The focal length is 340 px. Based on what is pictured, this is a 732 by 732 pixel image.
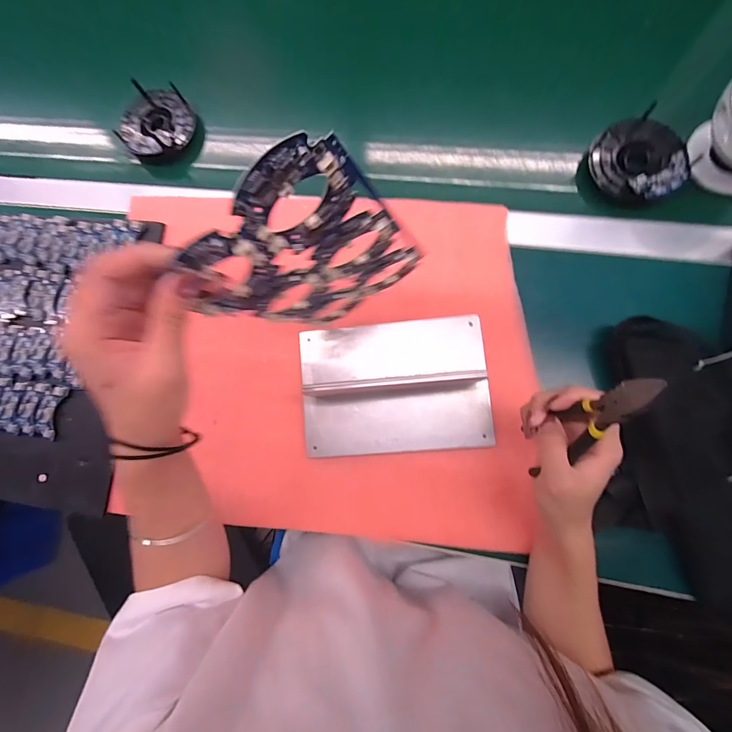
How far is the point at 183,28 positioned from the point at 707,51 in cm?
142.3

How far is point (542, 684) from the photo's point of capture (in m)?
0.22

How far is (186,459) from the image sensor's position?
0.843 ft

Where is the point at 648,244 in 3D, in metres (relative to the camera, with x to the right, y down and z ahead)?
(0.423, -0.182, 0.508)

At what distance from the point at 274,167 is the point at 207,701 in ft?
0.98

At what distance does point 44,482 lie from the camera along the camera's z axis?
40.0 cm

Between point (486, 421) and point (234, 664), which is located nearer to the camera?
point (234, 664)

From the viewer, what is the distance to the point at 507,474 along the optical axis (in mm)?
353

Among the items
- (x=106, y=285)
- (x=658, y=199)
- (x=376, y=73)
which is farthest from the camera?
(x=376, y=73)

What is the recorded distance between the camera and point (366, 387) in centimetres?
37.5

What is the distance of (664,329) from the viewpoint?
32.2 centimetres

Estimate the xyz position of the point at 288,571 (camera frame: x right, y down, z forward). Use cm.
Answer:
(-8.7, 23.0, 37.8)

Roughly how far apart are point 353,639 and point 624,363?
0.35 m

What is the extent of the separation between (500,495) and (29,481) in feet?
1.76

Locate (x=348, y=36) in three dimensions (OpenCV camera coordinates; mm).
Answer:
(-50, -958, 985)

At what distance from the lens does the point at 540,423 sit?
0.906ft

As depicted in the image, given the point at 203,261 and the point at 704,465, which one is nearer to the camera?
the point at 203,261

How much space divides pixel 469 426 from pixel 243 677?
0.889 ft

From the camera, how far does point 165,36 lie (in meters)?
1.14

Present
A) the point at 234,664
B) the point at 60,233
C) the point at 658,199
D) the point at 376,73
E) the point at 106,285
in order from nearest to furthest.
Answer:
the point at 106,285
the point at 234,664
the point at 658,199
the point at 60,233
the point at 376,73

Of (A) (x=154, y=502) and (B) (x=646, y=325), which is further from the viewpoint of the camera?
(B) (x=646, y=325)

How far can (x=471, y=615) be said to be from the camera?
0.993 feet

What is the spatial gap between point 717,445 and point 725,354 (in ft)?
0.30
